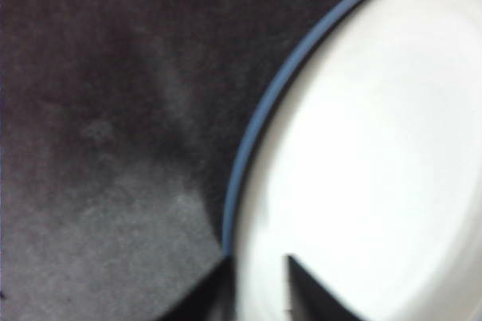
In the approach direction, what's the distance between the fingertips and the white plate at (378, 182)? Approximately 5.1 cm
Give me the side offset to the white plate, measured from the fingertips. Right 5.3 cm
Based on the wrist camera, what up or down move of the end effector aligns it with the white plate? Up 1.1 cm
